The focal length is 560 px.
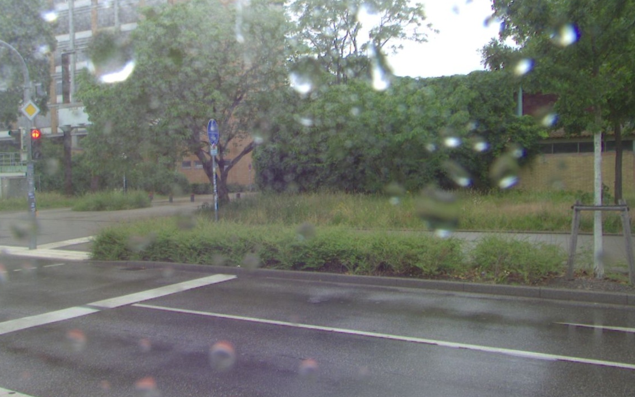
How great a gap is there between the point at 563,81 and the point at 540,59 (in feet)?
1.51

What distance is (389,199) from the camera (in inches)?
832

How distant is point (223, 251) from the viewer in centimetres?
1072

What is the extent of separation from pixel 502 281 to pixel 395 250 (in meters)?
1.68

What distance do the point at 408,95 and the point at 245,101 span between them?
7.05 m

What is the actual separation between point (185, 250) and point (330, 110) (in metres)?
8.72

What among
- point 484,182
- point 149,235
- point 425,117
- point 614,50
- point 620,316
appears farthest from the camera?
point 484,182

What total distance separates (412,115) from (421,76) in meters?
6.02

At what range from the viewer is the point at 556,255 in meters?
9.18

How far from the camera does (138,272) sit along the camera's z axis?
11.3 meters

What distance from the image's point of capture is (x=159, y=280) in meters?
9.42

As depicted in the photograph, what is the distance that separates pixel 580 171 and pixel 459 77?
657 centimetres

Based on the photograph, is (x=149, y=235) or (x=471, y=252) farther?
(x=149, y=235)

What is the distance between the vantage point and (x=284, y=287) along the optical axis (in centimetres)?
890

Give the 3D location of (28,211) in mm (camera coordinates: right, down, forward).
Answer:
(-15619, 688, 28248)

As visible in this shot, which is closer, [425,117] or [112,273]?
[112,273]

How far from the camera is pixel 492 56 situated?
842 cm

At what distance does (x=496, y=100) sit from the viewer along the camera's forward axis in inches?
1052

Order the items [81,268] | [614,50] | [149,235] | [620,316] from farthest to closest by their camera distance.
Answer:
[149,235] > [81,268] > [614,50] > [620,316]

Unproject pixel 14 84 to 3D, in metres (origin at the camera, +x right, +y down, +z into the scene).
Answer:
(-24.44, -8.87, 42.04)

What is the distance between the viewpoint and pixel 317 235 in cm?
1021

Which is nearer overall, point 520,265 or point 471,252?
point 520,265

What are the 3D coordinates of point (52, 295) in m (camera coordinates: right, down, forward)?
(-3.92, 1.39, 7.81)
